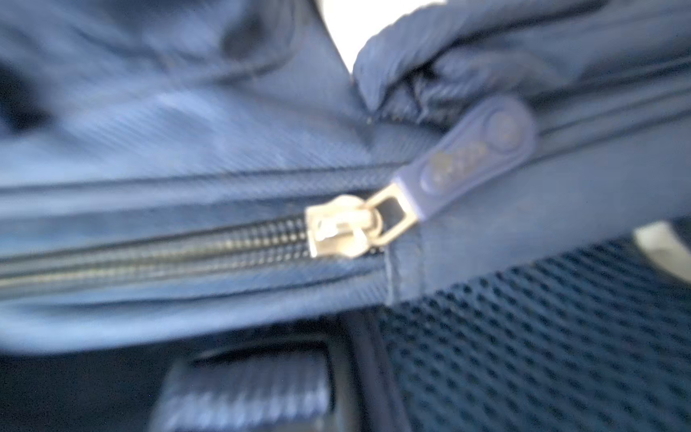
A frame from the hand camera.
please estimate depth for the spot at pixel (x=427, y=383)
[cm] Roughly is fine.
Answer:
Maybe 7 cm.
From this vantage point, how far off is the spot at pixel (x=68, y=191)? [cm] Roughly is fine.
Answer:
The depth is 5 cm.
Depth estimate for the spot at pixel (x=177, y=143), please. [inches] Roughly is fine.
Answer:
About 2 in from the camera.
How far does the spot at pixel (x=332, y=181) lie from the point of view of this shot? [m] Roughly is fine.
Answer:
Looks like 0.06 m.
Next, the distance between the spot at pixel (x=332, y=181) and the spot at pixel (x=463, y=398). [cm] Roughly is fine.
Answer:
Best guess: 6 cm.
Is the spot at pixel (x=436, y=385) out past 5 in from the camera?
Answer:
nope
